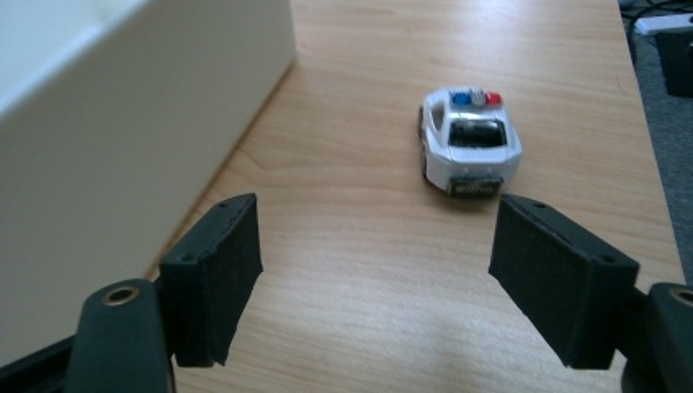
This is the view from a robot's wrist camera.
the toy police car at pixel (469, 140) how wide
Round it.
~4 cm
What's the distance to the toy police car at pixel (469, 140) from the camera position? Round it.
~15 cm
